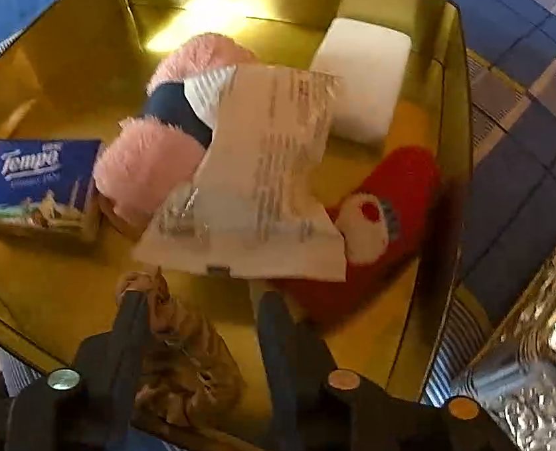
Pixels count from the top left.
Q1. Give me the depth of the gold tray at (451, 195). Say it as you would aloud.
A1. Seventeen centimetres.

Q2. How far apart, point to point, are the gold tray at (451, 195) and the crinkled plastic packet at (265, 182)? Say it as you would aloud.
A2. Nine centimetres.

Q3. distance camera the red plush at (384, 215)
Say it as you would aloud.
A3. Seventeen centimetres.

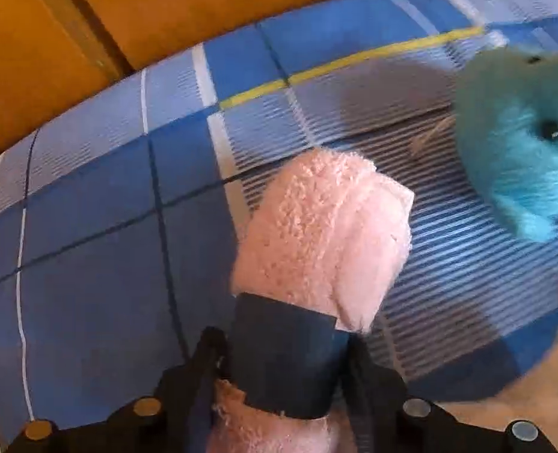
Q4. Give me the depth of the blue checked bedsheet at (84, 234). Say it as you would aloud.
A4. Seventeen centimetres.

Q5. How far apart, point to point, are the blue checked bedsheet at (84, 234) and the pink fluffy towel roll at (319, 234)? Say it as you would aloud.
A5. Thirteen centimetres.

Q6. distance camera the pink fluffy towel roll at (319, 234)
Say it as you would aloud.
A6. Ten centimetres.

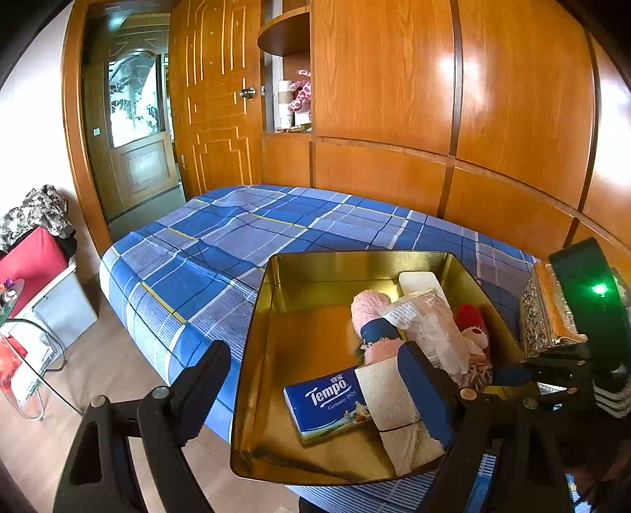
Q7. Give me the depth of the gold tin tray at (316, 276). Say it as you would aloud.
A7. Thirty-five centimetres.

Q8. How far apart, point to point, are the rolled cream cloth at (394, 414) and the gold tin tray at (316, 276)? Say it as you would aloud.
A8. Twenty-three centimetres.

Q9. distance camera the rolled cream cloth at (394, 414)
Say it as you would aloud.
A9. Sixteen centimetres.

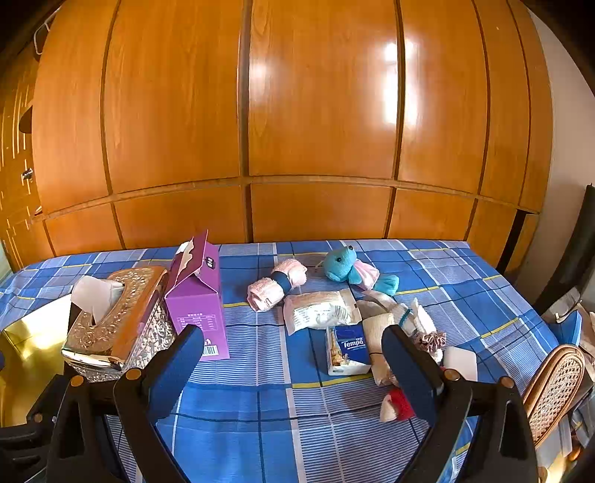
Q10. Give me the depth of the small mauve scrunchie at (428, 339). Say it as you would aloud.
A10. Twenty-five centimetres.

Q11. How far apart, point to point, are the small mauve scrunchie at (428, 339) and the surface at (119, 137)? Say it as you would aloud.
A11. Seventy-five centimetres.

Q12. distance camera the table at (267, 385)
Say it as you would aloud.
A12. Twenty-six centimetres.

